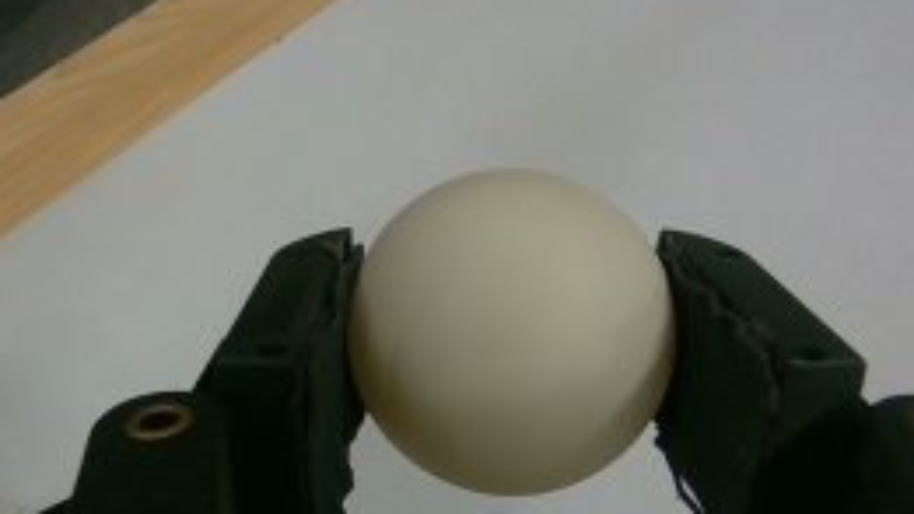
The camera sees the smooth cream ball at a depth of 8.2 centimetres.
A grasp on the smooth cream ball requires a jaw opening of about 3.9 centimetres.
